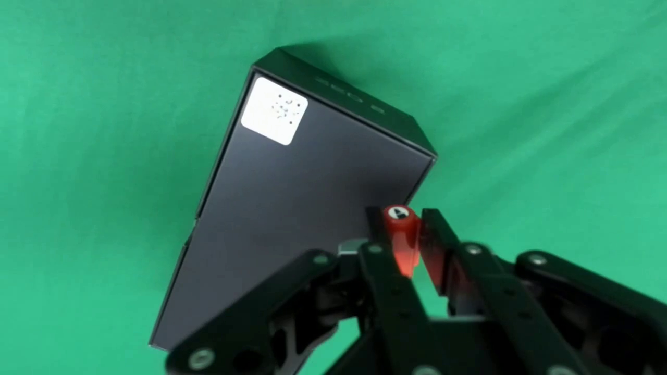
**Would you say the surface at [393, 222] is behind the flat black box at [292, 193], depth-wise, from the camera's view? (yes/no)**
no

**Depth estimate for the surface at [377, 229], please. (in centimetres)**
14.6cm or so.

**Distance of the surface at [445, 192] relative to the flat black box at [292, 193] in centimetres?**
I get 13.5cm.

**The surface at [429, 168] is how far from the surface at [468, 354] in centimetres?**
I'd say 12.0cm.

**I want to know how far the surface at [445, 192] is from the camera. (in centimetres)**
About 28.7cm.

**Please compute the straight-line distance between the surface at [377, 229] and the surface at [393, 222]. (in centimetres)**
About 2.0cm apart.

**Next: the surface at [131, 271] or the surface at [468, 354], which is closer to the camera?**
I'd say the surface at [468, 354].

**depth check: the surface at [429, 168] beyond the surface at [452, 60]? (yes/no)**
no

